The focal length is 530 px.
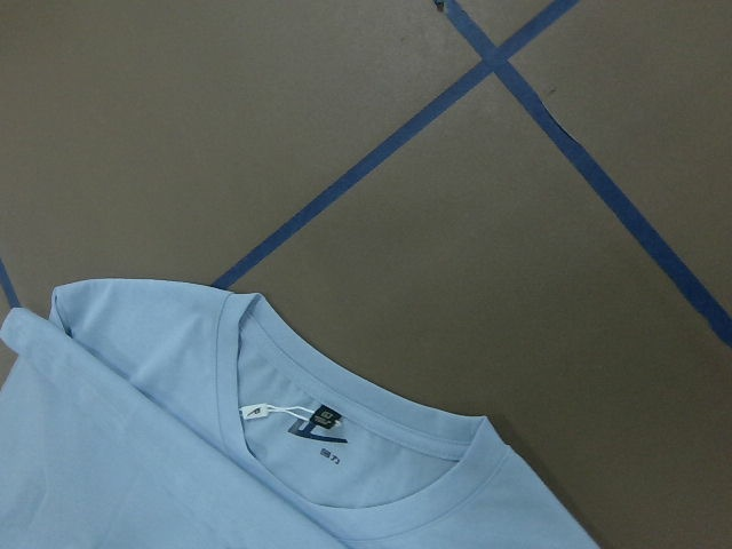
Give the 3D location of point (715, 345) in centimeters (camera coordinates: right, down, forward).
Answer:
(16.8, 3.5, 25.5)

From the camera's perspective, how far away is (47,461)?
1.294 ft

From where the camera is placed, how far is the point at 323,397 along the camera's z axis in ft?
1.057

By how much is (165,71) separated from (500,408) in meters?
0.338

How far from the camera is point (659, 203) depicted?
271 millimetres

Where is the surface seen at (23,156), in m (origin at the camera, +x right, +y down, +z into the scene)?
(-0.290, -0.098, 0.445)

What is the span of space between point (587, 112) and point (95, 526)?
0.418m

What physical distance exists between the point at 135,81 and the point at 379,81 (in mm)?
202

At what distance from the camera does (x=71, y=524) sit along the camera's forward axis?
37.9cm

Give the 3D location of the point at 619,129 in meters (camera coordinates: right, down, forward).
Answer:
(0.134, -0.076, 0.282)

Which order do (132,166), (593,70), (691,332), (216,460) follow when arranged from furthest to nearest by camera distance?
1. (132,166)
2. (216,460)
3. (593,70)
4. (691,332)

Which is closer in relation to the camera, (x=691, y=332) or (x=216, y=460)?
(x=691, y=332)

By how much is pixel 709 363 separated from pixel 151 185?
367mm

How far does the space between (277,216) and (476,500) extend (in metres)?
0.208

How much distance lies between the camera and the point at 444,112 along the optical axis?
12.53 inches

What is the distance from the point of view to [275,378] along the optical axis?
0.335 m

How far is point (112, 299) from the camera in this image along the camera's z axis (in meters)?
0.390

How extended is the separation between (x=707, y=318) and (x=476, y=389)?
119 millimetres

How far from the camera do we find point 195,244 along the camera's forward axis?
0.368m

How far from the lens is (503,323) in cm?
29.1

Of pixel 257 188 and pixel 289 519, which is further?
pixel 257 188

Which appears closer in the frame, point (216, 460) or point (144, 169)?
point (216, 460)

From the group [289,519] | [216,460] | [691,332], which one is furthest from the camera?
[216,460]
